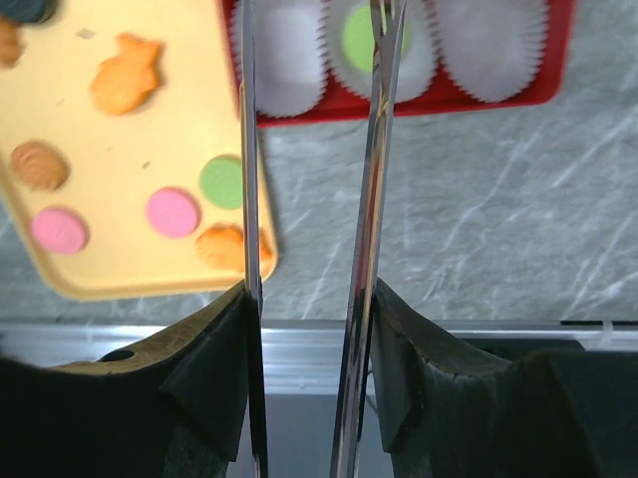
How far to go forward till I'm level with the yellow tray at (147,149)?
17.3 cm
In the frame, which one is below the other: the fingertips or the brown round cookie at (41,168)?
the fingertips
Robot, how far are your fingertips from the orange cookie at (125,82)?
23.1 cm
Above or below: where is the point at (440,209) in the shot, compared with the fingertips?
above
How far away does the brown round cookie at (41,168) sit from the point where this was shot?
31.2 cm
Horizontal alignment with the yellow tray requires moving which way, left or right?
left
